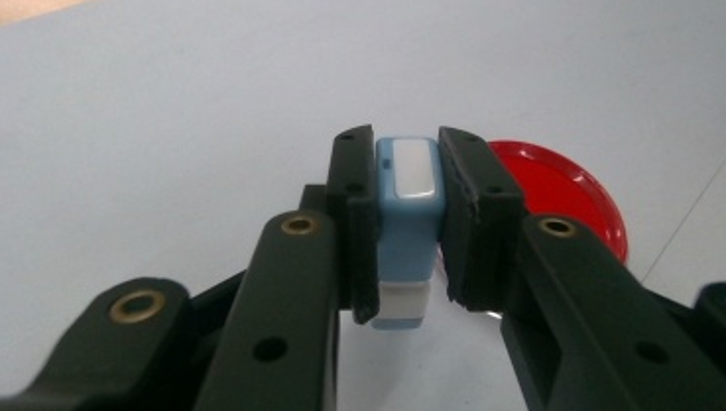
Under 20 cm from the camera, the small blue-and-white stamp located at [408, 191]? Yes.
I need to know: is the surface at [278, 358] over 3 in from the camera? No.
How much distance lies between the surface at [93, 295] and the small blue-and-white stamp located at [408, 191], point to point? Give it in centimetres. Approximately 11.3 cm.
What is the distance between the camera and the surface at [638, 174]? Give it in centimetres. Approximately 20.0 cm.
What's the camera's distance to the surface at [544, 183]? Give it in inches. Approximately 6.8 in.
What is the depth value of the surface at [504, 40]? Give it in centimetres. Approximately 25.2 cm.
